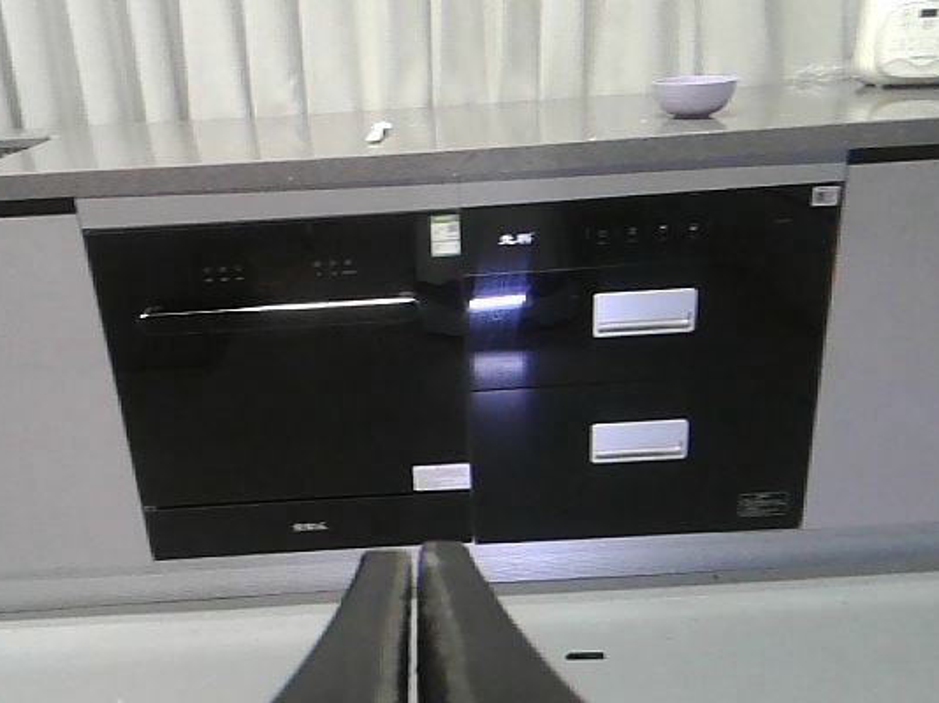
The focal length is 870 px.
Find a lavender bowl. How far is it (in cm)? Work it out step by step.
Location: (697, 95)
Edges: (655, 97), (730, 97)
Apparent size = 730 - 655 = 75 px
Actual size ≈ 11.4 cm
Depth = focal length × actual size / apparent size = 870 × 11.4 / 75 = 132.2 cm
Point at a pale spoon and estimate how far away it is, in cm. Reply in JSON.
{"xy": [380, 130], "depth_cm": 147.1}
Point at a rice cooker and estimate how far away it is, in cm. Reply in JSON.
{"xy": [920, 41], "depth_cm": 157.2}
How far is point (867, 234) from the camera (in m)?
1.353
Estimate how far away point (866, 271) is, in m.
1.378
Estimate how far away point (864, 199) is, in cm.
133.2
